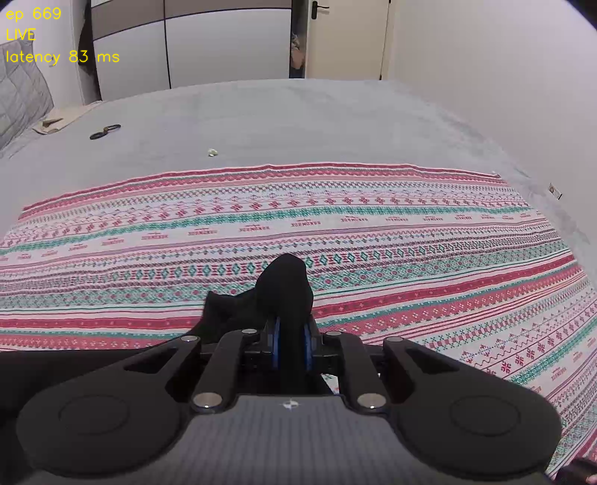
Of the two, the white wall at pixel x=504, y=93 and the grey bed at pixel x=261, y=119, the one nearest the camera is the grey bed.
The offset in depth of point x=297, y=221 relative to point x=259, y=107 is -33.5 cm.
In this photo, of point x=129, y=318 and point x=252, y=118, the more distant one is point x=252, y=118.
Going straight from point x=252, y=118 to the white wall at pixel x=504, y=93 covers 126.0 cm.
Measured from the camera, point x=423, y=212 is 38.3 cm away.
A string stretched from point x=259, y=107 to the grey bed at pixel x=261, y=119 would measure 11.7 cm.
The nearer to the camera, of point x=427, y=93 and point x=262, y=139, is point x=262, y=139.
